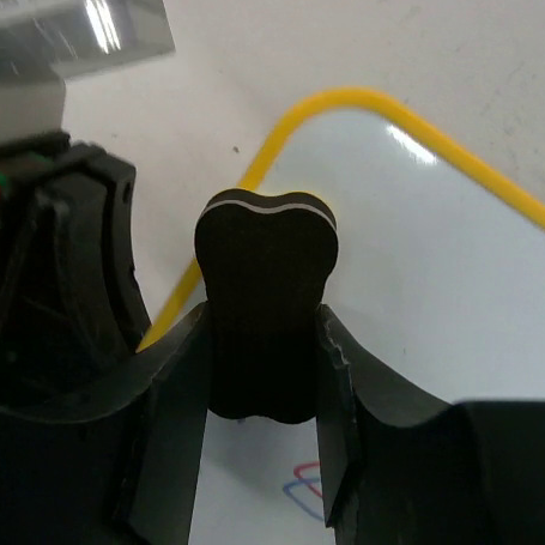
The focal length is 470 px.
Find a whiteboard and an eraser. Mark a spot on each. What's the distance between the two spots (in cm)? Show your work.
Whiteboard: pixel (476, 295), depth ≈ 16.3 cm
Eraser: pixel (262, 271), depth ≈ 13.1 cm
Offset in the image plane ≈ 7.3 cm
Depth offset = 16.3 − 13.1 = 3.2 cm
Straight-line distance = √(offset in the image plane² + depth offset²) = √(7.3² + 3.2²) = 8.0 cm
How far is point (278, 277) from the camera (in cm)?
13.1
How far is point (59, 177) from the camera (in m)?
0.135
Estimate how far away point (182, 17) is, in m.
0.460
